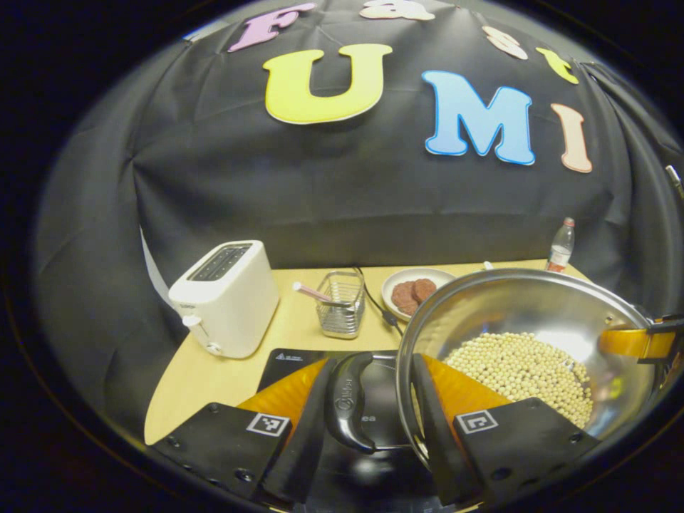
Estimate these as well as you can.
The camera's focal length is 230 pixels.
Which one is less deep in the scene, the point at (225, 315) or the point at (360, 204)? point at (225, 315)
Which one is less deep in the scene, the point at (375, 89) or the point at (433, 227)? point at (375, 89)
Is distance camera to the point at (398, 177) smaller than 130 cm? Yep
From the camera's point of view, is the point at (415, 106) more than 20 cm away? Yep
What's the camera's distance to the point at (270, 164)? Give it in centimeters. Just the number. 55.1
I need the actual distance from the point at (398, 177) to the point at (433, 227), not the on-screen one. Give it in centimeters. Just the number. 19.4
